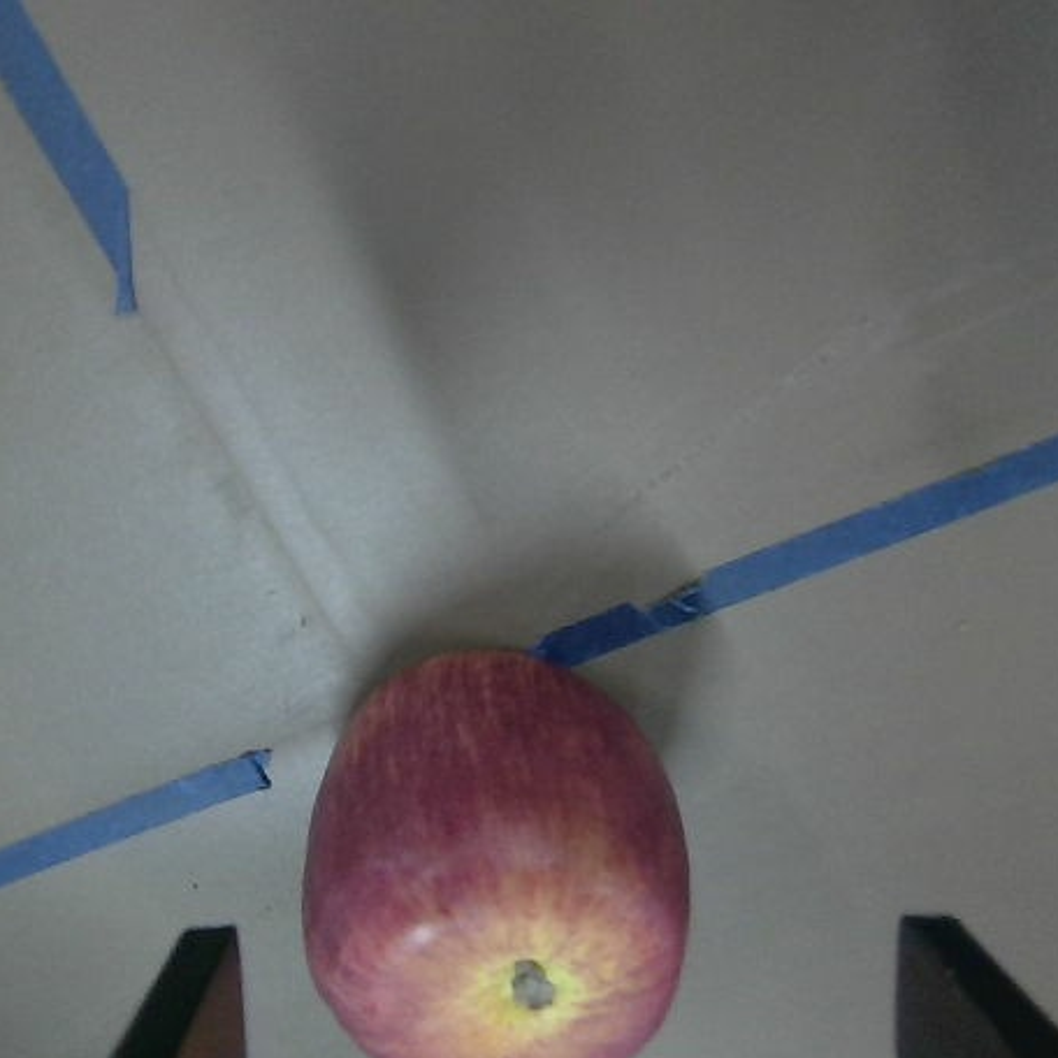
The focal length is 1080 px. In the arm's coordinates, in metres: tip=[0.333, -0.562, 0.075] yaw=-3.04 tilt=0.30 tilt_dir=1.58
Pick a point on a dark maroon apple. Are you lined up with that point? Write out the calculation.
Dark maroon apple: pixel (495, 880)
Going straight down, the gripper lands at: (557, 861)
Error right in the image ≈ -0.010 m
Error up in the image ≈ -0.002 m
Image right, in the arm's axes = (cos(yaw), sin(yaw)) = (cos(-3.04), sin(-3.04)) = (-0.995, -0.101)
Image up, in the arm's axes = (-sin(yaw), cos(yaw)) = (0.101, -0.995)
Move = error right · image right + error up · image up = -0.010 · (-0.995, -0.101) + (-0.002) · (0.101, -0.995) = (0.010, 0.003) m
Goal = tip + move = (0.333, -0.562) + (0.010, 0.003) = (0.343, -0.559) m
Length of the move = √(0.010² + 0.003²) = 0.010 m
Lined up (within 0.02 m)? 0.010 < 0.02, so yes
